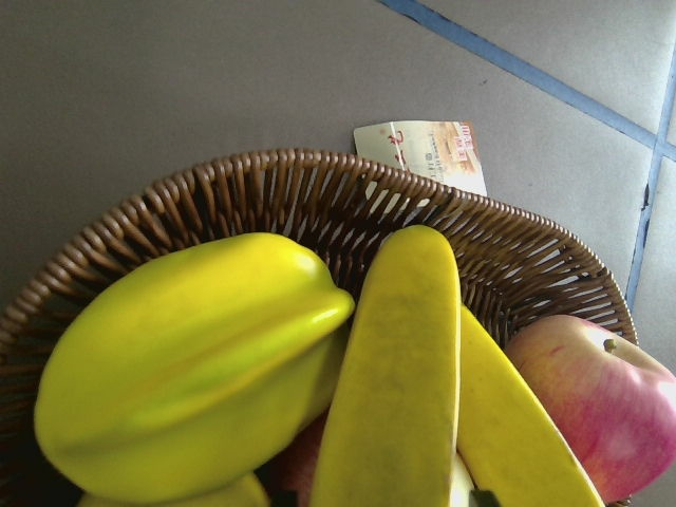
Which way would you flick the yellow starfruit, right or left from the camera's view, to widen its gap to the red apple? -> Left.
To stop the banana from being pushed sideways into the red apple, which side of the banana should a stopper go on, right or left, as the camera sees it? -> Right.
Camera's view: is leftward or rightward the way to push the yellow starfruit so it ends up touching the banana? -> Rightward.
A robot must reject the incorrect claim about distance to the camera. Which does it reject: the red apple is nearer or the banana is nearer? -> The red apple is nearer.
